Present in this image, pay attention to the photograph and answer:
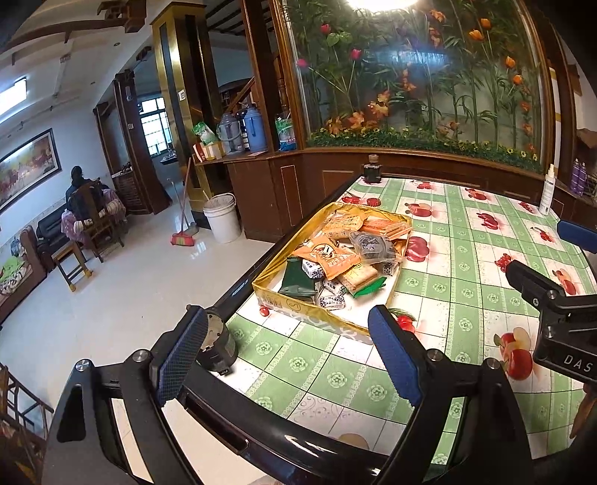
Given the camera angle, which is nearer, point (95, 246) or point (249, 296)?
point (249, 296)

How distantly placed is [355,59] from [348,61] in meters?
0.054

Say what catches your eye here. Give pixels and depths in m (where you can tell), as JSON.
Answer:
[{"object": "gold tray", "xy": [272, 296], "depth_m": 0.314}, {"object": "dark jar", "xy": [372, 170], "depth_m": 0.708}, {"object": "dark green packet", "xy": [298, 280], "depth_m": 0.326}, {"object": "clear grey packet", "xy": [371, 244]}]

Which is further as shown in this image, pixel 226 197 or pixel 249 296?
pixel 226 197

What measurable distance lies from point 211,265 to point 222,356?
168.6 centimetres

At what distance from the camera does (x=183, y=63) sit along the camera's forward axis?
146.6 cm

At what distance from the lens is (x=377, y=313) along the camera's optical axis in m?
0.097

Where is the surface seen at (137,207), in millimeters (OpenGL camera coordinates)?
(-2695, 671, -3482)

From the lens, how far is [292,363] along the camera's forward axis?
25.4 centimetres

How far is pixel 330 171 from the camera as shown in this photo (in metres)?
1.518

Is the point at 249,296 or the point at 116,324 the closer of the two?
the point at 249,296

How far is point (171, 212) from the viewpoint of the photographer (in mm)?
3206

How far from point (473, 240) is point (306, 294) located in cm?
39.4

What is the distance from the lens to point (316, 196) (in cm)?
168.7

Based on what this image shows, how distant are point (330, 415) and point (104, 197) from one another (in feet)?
11.165

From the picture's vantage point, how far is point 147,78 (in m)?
3.340

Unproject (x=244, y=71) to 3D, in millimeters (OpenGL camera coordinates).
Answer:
(-829, 3399, -3534)

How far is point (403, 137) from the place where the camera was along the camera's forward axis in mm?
1212
